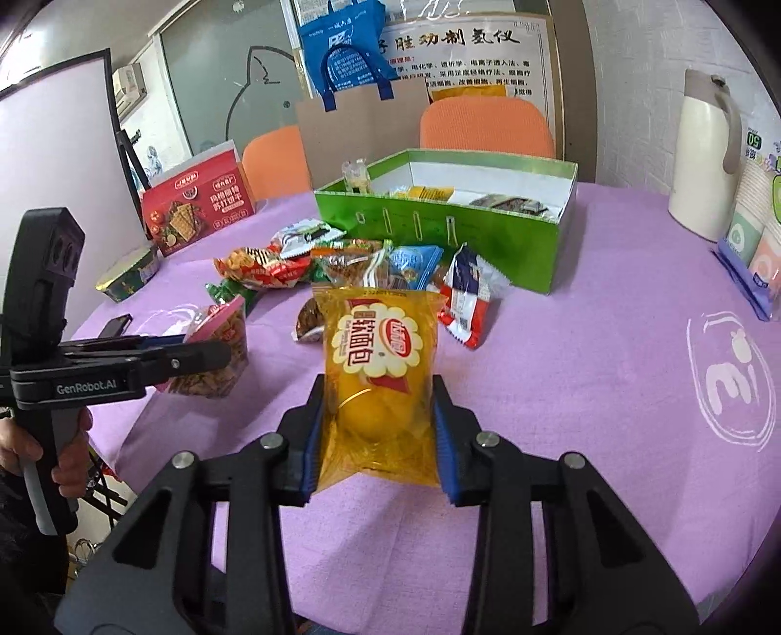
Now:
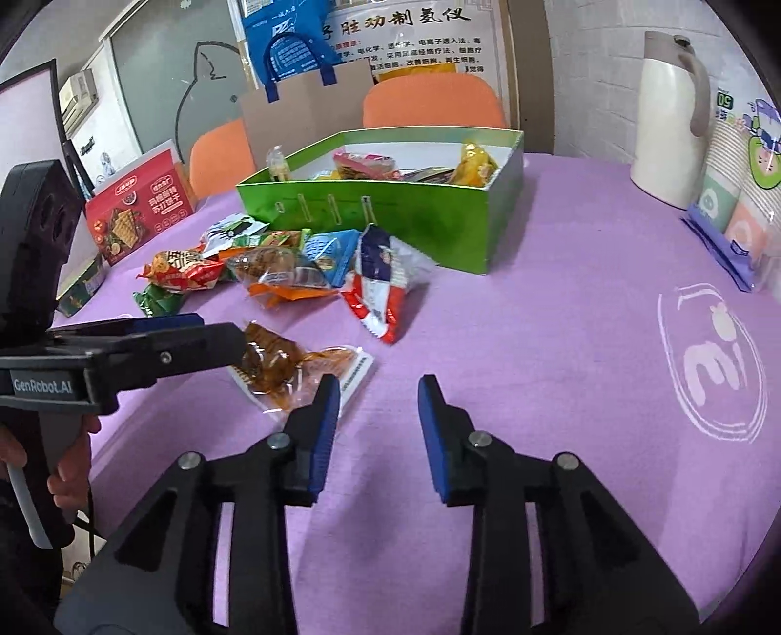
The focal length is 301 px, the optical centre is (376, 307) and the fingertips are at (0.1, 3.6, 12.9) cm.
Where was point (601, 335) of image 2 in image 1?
[641, 351]
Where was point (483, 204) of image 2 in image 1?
[552, 234]
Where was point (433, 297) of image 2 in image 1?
[507, 310]
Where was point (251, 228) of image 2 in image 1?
[329, 234]
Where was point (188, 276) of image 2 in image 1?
[272, 273]
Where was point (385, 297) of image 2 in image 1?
[473, 308]
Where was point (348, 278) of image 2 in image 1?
[429, 289]
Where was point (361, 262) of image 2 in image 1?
[453, 276]
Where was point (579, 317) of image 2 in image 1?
[623, 334]
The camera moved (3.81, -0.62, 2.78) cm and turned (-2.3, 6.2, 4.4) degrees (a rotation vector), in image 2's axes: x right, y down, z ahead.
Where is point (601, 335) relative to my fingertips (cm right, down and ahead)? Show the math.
In image 1: (641, 351)
Lens distortion: too large to triangulate
Depth: about 15.1 cm
Right of the camera: about 14.3 cm
Down from the camera: about 1.8 cm
From the fingertips = (right, down, depth) - fingertips = (14.3, 1.8, 15.1) - (0.1, 3.6, 12.9) = (14.2, -1.8, 2.2) cm
Between the fingers? no
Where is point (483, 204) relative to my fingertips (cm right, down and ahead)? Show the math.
In image 1: (552, 234)
Lens distortion: too large to triangulate
Depth: about 17.3 cm
Right of the camera: about 6.7 cm
Down from the camera: about -6.4 cm
From the fingertips = (right, down, depth) - fingertips = (6.7, -6.4, 17.3) - (0.1, 3.6, 12.9) = (6.6, -10.0, 4.4) cm
Between the fingers? no
